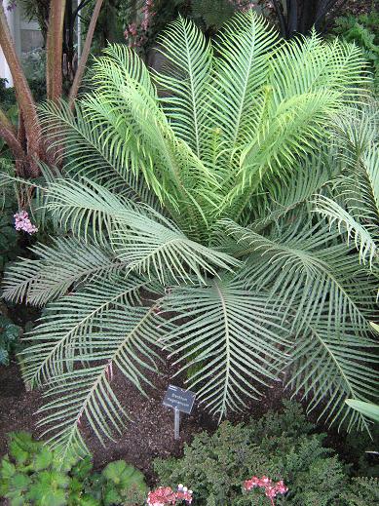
Question: Can you tell how far the point at [72, 113] is from the camera? No need to be exact.
Answer: 9 ft

Question: how far away is the pink blossom cluster at [169, 495] from the camera in this shot
No need to be exact.
Answer: 7 ft

Question: If I'm looking through this camera, how far away is the arching green frond at [132, 232]? No need to be exact.
Answer: 8 ft

Question: Estimate the camera's range to the plant label at [178, 405]. No need to be exact.
Answer: 8 ft

Question: Camera-to-pale green new frond at [151, 131] range? No need to be exact.
Answer: 8 ft

